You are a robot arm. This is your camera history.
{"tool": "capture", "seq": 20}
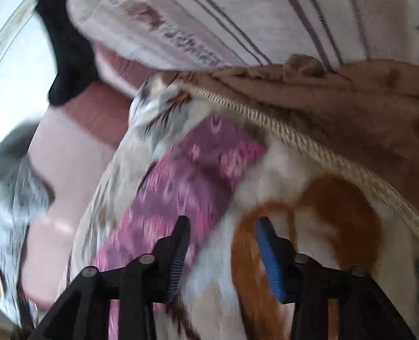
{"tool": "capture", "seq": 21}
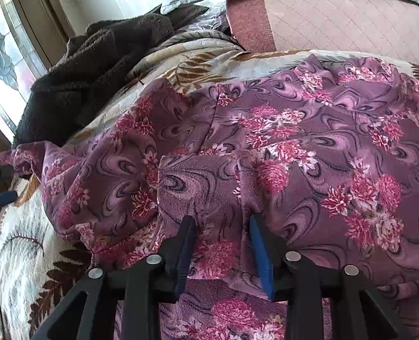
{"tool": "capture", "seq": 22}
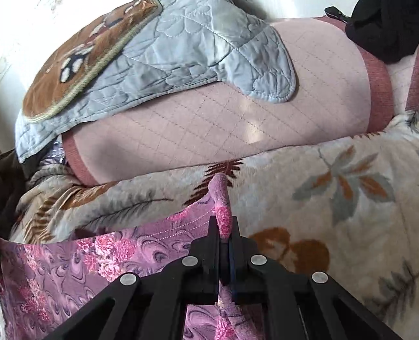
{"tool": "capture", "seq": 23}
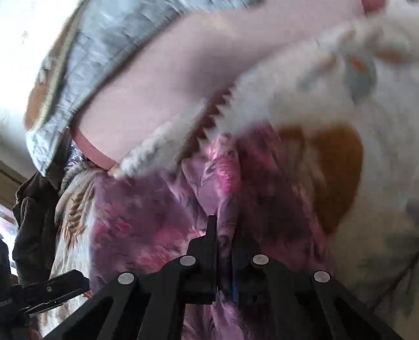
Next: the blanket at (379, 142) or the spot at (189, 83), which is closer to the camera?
The blanket at (379, 142)
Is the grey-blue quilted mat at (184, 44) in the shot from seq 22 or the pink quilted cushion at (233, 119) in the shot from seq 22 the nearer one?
The grey-blue quilted mat
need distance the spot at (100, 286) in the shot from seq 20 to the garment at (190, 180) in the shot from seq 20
Roughly 127 mm
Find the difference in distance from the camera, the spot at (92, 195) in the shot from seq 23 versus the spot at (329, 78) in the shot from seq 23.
Roughly 255 mm
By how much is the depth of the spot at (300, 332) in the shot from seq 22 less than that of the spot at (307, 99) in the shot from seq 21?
125 mm
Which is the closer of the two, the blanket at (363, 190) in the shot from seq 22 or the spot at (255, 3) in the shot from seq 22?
The blanket at (363, 190) in the shot from seq 22
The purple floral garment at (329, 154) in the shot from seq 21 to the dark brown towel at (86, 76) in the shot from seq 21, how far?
Roughly 439 mm
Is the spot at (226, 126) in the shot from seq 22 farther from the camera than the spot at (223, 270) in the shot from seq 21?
Yes
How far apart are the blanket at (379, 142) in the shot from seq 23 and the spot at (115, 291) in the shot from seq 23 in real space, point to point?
Roughly 176 mm
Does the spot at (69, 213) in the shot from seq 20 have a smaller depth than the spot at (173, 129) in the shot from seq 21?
No
